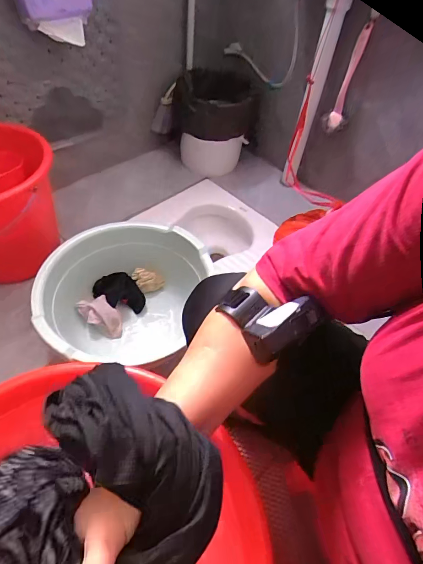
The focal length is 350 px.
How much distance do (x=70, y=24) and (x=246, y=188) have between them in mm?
707

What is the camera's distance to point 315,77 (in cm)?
95.3

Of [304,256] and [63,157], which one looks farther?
[63,157]

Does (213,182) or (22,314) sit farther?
(213,182)

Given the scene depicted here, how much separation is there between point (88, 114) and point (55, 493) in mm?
1112

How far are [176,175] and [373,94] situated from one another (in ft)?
2.092

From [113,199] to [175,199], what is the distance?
204mm

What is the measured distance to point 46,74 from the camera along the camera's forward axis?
90.1 cm

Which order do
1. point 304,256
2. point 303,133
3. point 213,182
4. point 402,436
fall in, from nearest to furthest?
point 402,436
point 304,256
point 303,133
point 213,182

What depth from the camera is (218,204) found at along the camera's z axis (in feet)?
3.927

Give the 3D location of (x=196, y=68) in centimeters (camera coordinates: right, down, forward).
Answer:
(-5.0, -69.2, 114.3)

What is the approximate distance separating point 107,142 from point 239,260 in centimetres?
65.9

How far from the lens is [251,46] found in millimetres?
1111

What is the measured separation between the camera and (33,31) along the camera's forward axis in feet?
2.669

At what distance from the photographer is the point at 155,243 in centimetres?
87.8

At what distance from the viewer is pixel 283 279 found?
1.048ft

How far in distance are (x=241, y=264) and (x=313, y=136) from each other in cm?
49.6

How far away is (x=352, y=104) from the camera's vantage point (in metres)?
1.007

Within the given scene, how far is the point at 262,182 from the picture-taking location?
48.45 inches

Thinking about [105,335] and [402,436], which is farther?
[105,335]

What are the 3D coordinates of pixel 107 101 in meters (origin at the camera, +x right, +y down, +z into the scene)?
(-0.325, -0.565, 1.104)

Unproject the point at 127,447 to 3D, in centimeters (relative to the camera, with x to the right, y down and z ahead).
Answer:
(-5.5, 10.9, 23.1)

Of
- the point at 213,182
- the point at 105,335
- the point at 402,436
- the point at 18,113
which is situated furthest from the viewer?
the point at 213,182
